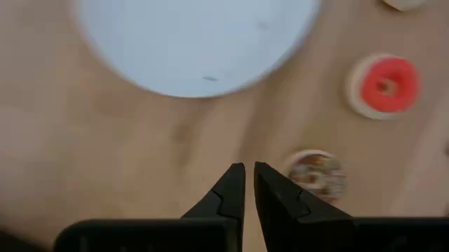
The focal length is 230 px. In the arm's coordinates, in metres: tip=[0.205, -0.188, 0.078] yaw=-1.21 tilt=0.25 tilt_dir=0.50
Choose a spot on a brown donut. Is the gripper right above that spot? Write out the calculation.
Brown donut: at (316, 173)
Spot straight below the gripper: (242, 141)
Offset right in the picture ~ 0.059 m
Offset up in the picture ~ -0.024 m
Picture right, in the arm's axes = (cos(yaw), sin(yaw)) = (cos(-1.21), sin(-1.21)) = (0.353, -0.936)
Picture up, in the arm's axes = (-sin(yaw), cos(yaw)) = (0.936, 0.353)
Move = offset right * picture right + offset up * picture up = 0.059 * (0.353, -0.936) + (-0.024) * (0.936, 0.353) = (-0.002, -0.064) m
Goal = tip + move = (0.205, -0.188) + (-0.002, -0.064) = (0.203, -0.252) m
Length of the move = sqrt((-0.002)**2 + (-0.064)**2) = 0.064 m
Lined up (within 0.02 m)? 0.064 >= 0.02, so no
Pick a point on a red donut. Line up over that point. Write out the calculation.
Red donut: at (385, 83)
Spot straight below the gripper: (242, 141)
Offset right in the picture ~ 0.103 m
Offset up in the picture ~ 0.046 m
Picture right, in the arm's axes = (cos(yaw), sin(yaw)) = (cos(-1.21), sin(-1.21)) = (0.353, -0.936)
Picture up, in the arm's axes = (-sin(yaw), cos(yaw)) = (0.936, 0.353)
Move = offset right * picture right + offset up * picture up = 0.103 * (0.353, -0.936) + 0.046 * (0.936, 0.353) = (0.079, -0.080) m
Goal = tip + move = (0.205, -0.188) + (0.079, -0.080) = (0.284, -0.268) m
Length of the move = sqrt(0.079**2 + (-0.080)**2) = 0.112 m
Lined up before the move (within 0.02 m)? 0.112 >= 0.02, so no
